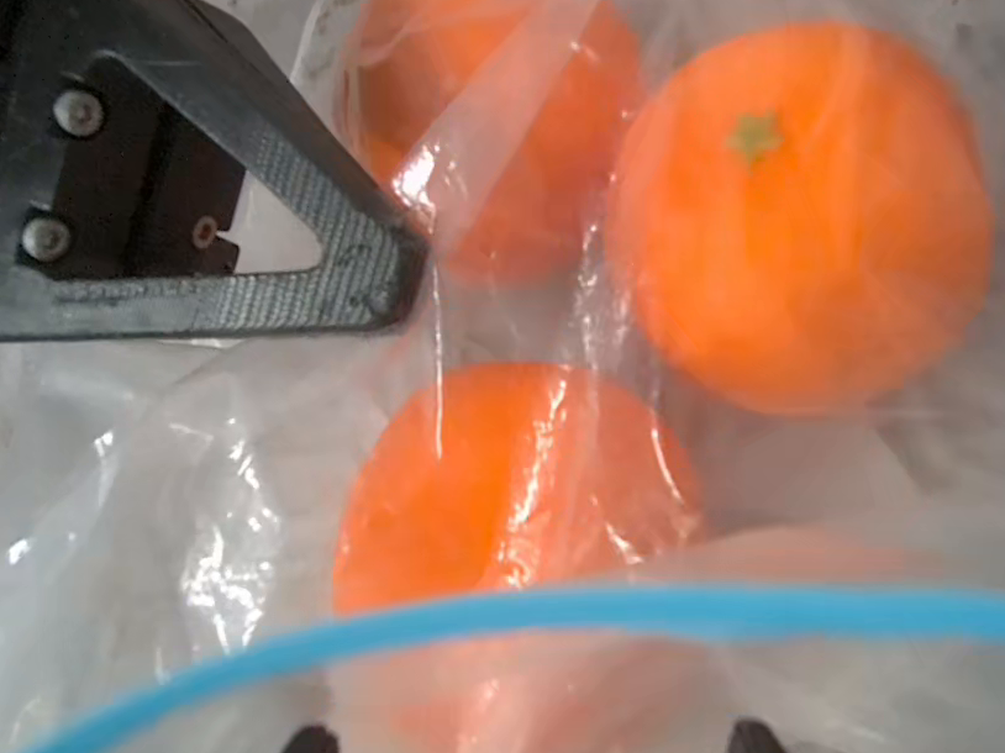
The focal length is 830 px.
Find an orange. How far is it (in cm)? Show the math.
Position in the image: (799, 215)
Edge pixels: (612, 262), (981, 178)
Apparent size = √((981 - 612)² + (262 - 178)²) = 378 px
Actual size ≈ 6.5 cm
Distance = focal length × actual size / apparent size = 830 × 6.5 / 378 = 14.3 cm
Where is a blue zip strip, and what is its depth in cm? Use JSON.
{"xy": [938, 611], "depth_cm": 15.1}
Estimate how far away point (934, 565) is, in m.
0.16
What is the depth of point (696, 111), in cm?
15.3
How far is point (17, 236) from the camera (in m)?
0.14
